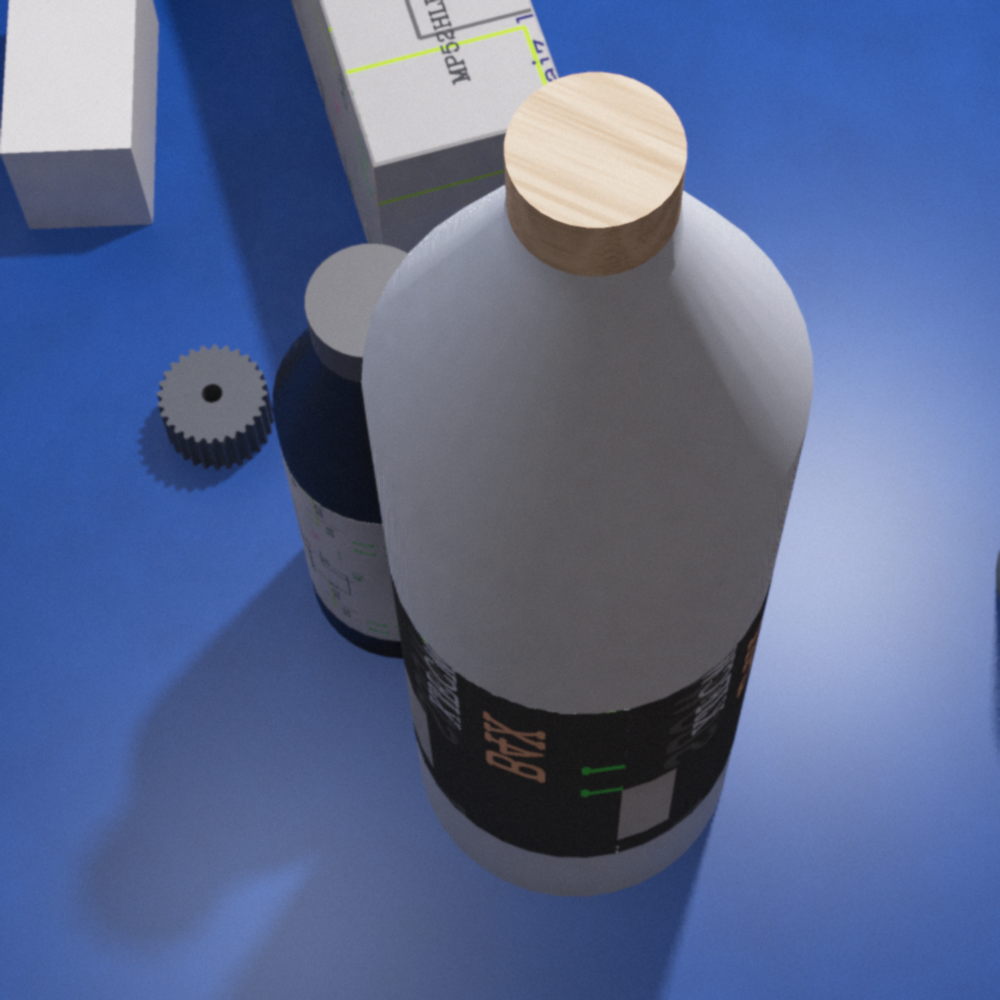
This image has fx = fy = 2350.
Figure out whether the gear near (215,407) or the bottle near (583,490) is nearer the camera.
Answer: The bottle, by the look of it.
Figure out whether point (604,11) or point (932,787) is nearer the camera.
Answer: Point (932,787), by the look of it.
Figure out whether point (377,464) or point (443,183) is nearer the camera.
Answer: Point (377,464), by the look of it.
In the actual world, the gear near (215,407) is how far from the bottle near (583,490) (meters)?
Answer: Roughly 0.286 meters.
